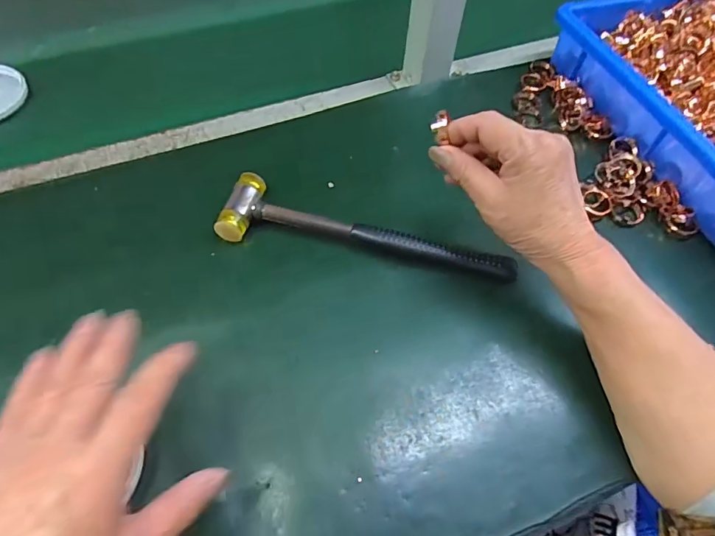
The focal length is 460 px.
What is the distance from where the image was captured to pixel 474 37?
1418 mm

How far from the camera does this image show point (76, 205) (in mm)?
397

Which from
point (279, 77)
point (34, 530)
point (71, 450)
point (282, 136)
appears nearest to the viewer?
point (34, 530)

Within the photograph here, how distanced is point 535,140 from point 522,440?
196 millimetres

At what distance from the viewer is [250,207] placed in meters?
0.383

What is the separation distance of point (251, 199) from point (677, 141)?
0.360m

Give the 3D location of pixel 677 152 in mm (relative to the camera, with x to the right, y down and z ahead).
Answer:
(272, -98, 392)

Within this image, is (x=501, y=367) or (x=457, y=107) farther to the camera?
(x=457, y=107)

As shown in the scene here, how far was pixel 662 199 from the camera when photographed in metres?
0.400

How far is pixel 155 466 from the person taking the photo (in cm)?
29.1

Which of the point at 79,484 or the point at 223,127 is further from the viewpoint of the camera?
the point at 223,127

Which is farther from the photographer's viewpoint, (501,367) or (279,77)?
(279,77)

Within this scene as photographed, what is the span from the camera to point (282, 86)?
670 millimetres

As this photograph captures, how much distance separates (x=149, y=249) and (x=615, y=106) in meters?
0.448

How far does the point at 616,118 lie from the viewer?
1.466 feet

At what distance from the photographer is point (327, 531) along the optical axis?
27.8 cm

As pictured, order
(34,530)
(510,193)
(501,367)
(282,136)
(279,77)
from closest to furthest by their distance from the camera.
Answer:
(34,530) → (510,193) → (501,367) → (282,136) → (279,77)

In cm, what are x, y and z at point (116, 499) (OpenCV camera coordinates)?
(-10.4, 10.0, 19.9)

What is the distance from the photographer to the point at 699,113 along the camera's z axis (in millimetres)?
437

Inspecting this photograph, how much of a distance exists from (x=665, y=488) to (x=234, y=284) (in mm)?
322

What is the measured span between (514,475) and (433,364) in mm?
87

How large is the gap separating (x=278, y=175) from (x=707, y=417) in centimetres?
35.8

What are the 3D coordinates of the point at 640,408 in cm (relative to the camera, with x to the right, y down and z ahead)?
(17.6, 8.7, 28.5)
